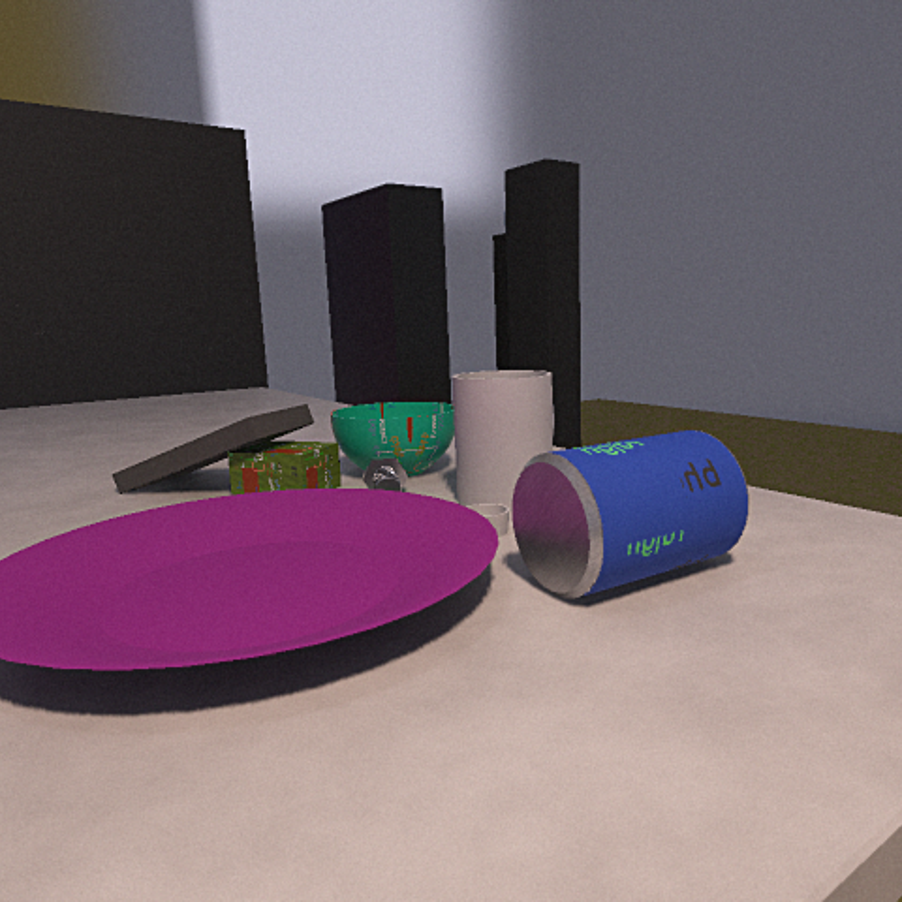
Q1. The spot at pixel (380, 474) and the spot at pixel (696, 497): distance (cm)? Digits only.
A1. 26.5

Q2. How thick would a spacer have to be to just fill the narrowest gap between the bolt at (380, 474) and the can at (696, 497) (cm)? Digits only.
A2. 16.4

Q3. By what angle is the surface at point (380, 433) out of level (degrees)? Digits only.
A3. 84

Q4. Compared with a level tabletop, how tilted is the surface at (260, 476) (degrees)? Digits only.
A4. 90

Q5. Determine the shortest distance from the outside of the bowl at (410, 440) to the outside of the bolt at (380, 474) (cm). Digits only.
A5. 2.0

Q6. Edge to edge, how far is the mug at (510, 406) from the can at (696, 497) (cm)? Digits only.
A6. 10.2

